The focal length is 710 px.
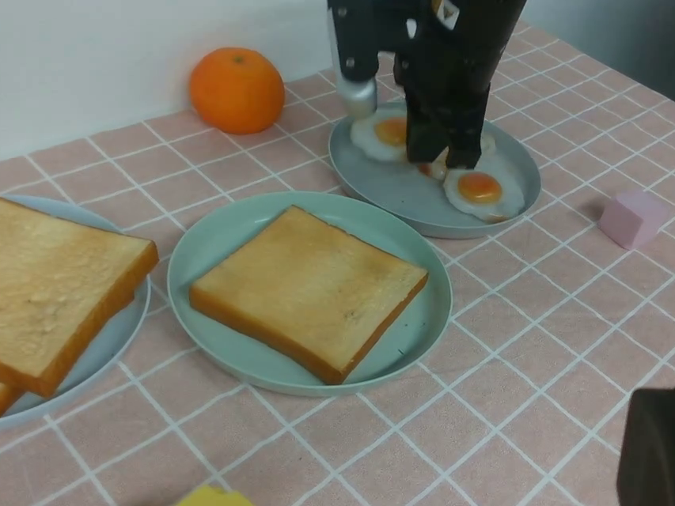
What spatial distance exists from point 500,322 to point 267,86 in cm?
28.3

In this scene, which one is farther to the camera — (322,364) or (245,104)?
(245,104)

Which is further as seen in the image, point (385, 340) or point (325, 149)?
point (325, 149)

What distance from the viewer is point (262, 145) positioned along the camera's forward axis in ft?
2.095

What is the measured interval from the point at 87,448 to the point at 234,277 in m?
0.134

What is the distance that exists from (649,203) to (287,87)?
0.364 m

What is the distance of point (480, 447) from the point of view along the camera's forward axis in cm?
43.7

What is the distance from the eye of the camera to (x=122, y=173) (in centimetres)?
58.0

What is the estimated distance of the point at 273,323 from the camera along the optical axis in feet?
1.457

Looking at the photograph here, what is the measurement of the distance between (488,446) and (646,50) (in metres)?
1.129

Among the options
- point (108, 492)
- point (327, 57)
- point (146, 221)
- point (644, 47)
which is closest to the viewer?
point (108, 492)

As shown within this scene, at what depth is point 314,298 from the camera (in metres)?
0.462

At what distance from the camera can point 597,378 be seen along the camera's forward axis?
491 mm

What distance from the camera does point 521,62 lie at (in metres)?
0.864

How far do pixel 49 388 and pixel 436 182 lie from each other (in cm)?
36.1

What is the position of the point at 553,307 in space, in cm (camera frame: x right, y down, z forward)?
(16.5, 4.2, 53.5)

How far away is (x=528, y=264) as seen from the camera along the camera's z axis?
1.863ft

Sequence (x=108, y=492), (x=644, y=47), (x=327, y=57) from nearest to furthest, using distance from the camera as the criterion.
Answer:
(x=108, y=492)
(x=327, y=57)
(x=644, y=47)

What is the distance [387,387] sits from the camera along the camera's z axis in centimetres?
46.0

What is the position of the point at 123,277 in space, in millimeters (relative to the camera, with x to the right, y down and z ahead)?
(-127, 15, 438)

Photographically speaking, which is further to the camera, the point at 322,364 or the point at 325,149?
the point at 325,149

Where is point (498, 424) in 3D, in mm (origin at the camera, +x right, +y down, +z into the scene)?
(104, 111, 453)

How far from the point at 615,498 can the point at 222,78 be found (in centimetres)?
43.6
